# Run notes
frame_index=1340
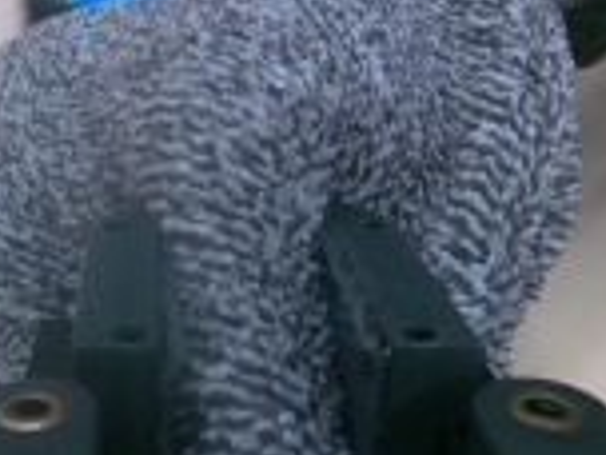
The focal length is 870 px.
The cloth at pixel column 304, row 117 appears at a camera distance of 9.7 cm.
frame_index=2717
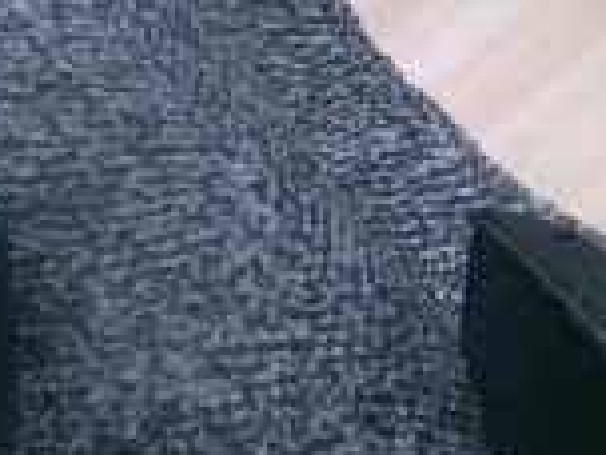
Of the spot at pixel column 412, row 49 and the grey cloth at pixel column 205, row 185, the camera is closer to the grey cloth at pixel column 205, row 185.
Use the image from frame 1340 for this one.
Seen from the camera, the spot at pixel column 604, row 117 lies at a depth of 27.9 cm.
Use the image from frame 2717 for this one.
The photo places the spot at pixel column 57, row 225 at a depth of 9.3 cm.
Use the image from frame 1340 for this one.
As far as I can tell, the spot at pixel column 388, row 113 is 10.4 cm from the camera.
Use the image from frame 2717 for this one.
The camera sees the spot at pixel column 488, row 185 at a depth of 11.9 cm.
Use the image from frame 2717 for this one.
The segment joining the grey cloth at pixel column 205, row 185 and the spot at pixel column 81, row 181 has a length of 1.4 cm.
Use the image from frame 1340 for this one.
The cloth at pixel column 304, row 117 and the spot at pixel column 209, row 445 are 3.8 cm apart.
